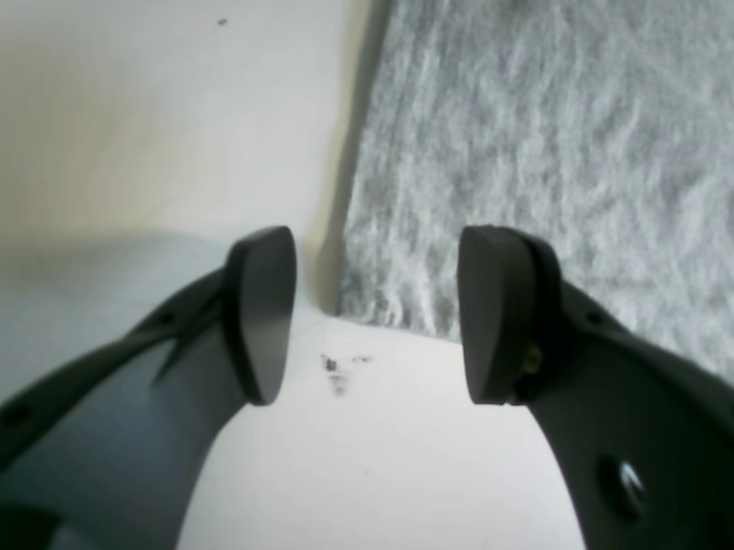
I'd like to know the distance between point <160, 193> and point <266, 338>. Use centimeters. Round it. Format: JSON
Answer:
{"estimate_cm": 4}
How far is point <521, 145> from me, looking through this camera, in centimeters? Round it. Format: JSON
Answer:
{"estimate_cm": 13}
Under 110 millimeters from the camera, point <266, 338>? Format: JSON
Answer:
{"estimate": true}
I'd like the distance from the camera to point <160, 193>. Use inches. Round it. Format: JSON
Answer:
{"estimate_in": 4}
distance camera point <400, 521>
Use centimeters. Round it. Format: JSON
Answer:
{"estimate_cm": 10}
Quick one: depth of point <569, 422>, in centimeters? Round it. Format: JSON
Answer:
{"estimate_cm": 7}
